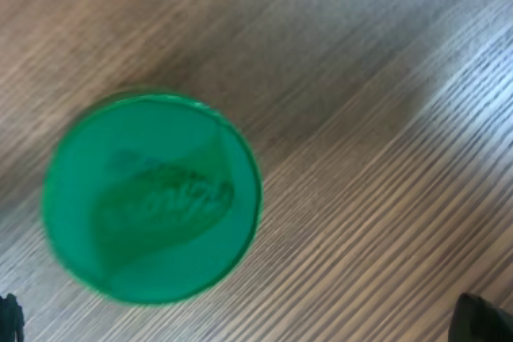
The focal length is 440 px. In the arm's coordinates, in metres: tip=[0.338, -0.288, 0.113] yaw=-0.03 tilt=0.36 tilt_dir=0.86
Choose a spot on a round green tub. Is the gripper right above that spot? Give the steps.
Round green tub: pixel (153, 195)
Spot straight below the gripper: (195, 245)
Gap right in the image ~ -0.014 m
Gap up in the image ~ 0.017 m
Image right, in the arm's axes = (cos(yaw), sin(yaw)) = (cos(-0.03), sin(-0.03)) = (1.000, -0.030)
Image up, in the arm's axes = (-sin(yaw), cos(yaw)) = (0.030, 1.000)
Move = gap right * image right + gap up * image up = -0.014 * (1.000, -0.030) + 0.017 * (0.030, 1.000) = (-0.013, 0.017) m
Target = tip + move = (0.338, -0.288) + (-0.013, 0.017) = (0.325, -0.271) m
Length of the move = sqrt((-0.013)**2 + 0.017**2) = 0.021 m
Lined up (within 0.02 m)? 0.021 >= 0.02, so no
